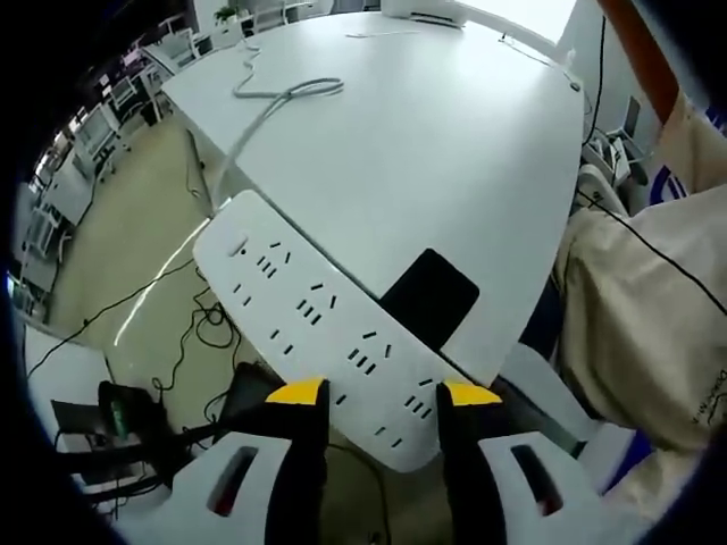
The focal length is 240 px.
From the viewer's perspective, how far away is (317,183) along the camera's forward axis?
0.181 metres

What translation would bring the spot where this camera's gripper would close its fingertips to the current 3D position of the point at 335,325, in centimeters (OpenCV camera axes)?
(-2.2, -2.0, 0.8)

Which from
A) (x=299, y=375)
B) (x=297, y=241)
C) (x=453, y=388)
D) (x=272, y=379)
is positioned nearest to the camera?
(x=453, y=388)

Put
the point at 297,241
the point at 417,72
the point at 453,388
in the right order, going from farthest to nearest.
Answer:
the point at 417,72 → the point at 297,241 → the point at 453,388

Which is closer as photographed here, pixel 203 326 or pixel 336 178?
pixel 336 178

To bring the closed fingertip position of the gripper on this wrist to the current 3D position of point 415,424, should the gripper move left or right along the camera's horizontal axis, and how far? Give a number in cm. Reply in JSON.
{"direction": "right", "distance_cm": 2.3}

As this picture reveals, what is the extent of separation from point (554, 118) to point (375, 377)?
53.2 centimetres

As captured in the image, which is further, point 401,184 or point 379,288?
point 401,184

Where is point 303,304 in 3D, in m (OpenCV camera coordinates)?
(-0.045, 0.019, 0.135)

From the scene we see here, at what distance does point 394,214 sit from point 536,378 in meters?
0.252

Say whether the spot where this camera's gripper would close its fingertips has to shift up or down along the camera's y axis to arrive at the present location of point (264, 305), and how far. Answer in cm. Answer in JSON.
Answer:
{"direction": "up", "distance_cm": 3.0}

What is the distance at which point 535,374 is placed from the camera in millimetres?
223

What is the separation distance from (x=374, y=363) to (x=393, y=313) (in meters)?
0.036

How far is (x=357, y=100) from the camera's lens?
0.771ft

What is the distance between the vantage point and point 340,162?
0.191m

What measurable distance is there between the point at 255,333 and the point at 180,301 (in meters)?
1.129

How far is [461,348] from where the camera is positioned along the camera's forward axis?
144mm

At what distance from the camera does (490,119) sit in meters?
0.246

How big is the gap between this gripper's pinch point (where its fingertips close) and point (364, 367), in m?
0.006

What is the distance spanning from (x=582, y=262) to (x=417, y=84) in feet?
1.263

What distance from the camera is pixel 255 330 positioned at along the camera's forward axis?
12.9 centimetres

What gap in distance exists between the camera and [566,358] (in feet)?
0.885

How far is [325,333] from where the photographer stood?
0.427 feet

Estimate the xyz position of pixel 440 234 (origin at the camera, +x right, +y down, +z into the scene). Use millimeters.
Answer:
(45, -28, 172)

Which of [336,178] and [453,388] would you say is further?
[336,178]

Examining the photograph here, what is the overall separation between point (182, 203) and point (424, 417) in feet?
5.289

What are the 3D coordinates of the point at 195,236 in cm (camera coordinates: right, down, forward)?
(-95.6, -18.5, 96.2)
